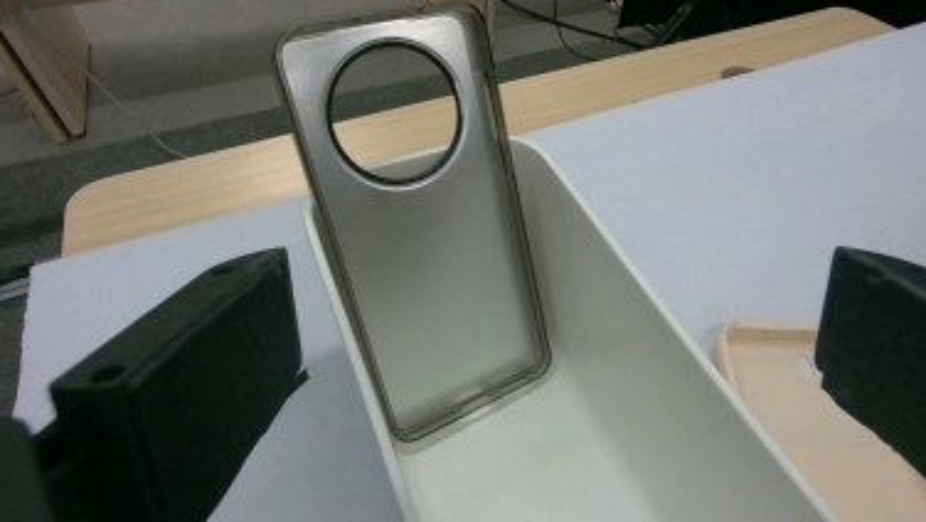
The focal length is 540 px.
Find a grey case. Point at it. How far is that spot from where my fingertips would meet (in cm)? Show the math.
Where the fingertips would meet: at (559, 262), depth ~ 11.4 cm
Grey case: at (417, 237), depth ~ 21.2 cm
Forward = object depth - fingertip depth = 21.2 - 11.4 = 9.8 cm
Right of the fingertips ~ -4.8 cm
Down from the fingertips ~ -0.3 cm
Straight-line distance = sqrt(forward**2 + right**2 + down**2) = sqrt(9.8**2 + (-4.8)**2 + (-0.3)**2) = 10.9 cm
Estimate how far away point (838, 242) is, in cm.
32.9
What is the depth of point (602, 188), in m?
0.354
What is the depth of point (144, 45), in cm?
176.4
